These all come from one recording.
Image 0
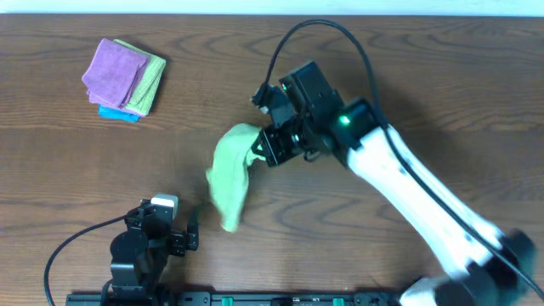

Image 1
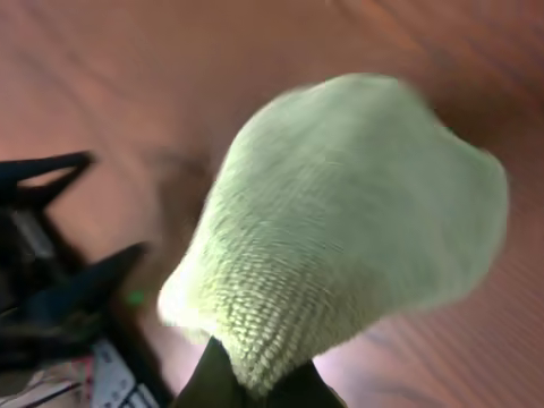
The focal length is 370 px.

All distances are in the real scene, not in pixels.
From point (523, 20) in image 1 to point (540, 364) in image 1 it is 0.227 m.
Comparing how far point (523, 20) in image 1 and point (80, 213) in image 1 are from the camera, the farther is point (80, 213) in image 1.
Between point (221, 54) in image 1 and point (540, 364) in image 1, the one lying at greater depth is point (221, 54) in image 1.
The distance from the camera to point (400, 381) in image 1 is 0.281 m.
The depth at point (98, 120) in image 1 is 0.453 m.
